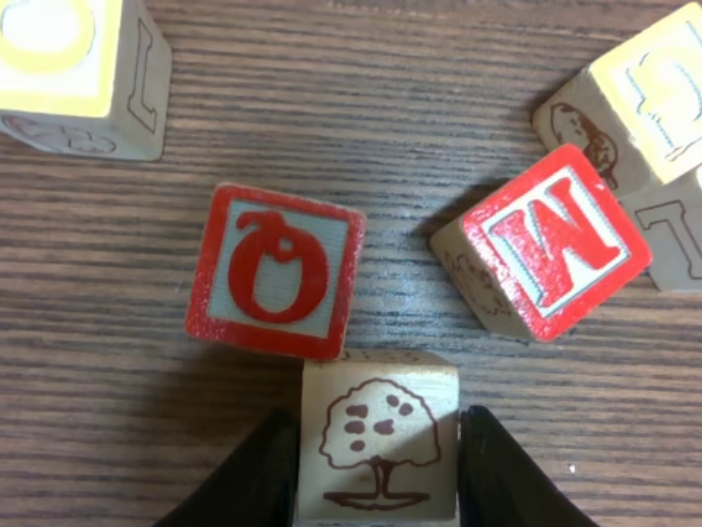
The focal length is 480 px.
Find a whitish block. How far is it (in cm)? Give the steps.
Pixel: (378, 460)
Edges: (302, 436), (457, 440)
Apparent span = √((457 - 302)² + (440 - 436)²) = 155 px
Real span ≈ 2.9 cm
Distance from the camera = focal length · real span / apparent span = 480 · 2.9 / 155 = 9.0 cm
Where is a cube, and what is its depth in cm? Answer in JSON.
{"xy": [59, 65], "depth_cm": 8.9}
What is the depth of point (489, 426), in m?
0.082
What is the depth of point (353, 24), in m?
0.126
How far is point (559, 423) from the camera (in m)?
0.124
